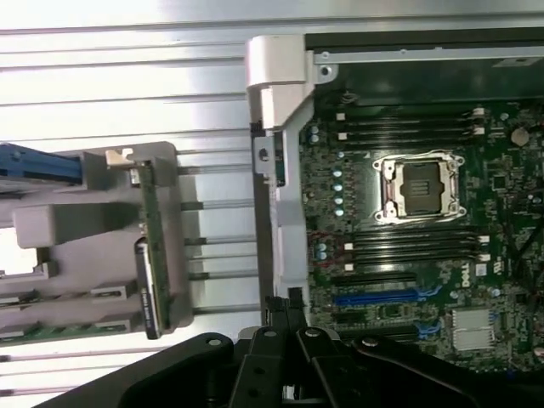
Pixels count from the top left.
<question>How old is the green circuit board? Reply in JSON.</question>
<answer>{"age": null, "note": "can't tell from the photo"}</answer>
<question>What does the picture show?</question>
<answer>A view from above of an open computer case with a green motherboard, next to a grey holder with parts in it, on a ridged metal surface, with a black gripper at the bottom edge.</answer>
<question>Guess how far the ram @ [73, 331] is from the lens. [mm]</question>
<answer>351 millimeters</answer>
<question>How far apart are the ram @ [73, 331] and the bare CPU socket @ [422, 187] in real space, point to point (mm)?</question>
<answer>403 millimeters</answer>
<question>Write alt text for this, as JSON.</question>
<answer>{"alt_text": "Black gripper over an open computer case and a grey parts holder on a ridged metal surface"}</answer>
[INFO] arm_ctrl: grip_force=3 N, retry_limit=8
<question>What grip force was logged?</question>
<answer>The logged grip force was 3 N.</answer>
